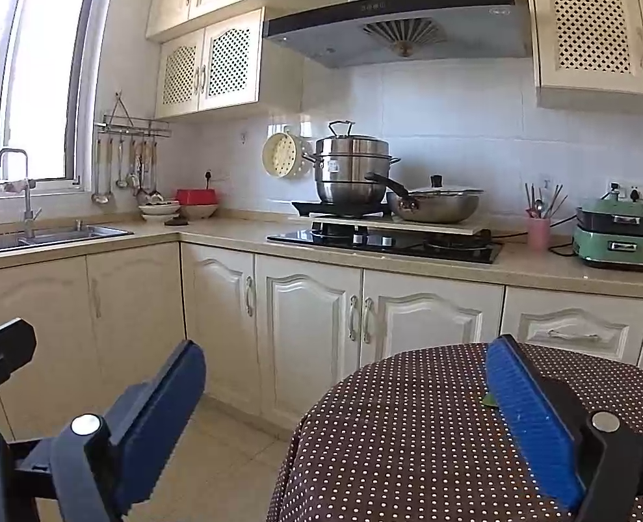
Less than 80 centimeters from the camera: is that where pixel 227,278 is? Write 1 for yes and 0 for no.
0

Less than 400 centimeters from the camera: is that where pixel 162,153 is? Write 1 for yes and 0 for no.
1

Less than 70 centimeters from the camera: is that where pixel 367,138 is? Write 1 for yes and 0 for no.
0

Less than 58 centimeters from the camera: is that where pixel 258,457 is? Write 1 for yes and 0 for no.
0

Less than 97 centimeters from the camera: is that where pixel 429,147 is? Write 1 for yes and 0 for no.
0

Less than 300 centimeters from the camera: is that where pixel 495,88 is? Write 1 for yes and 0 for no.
1

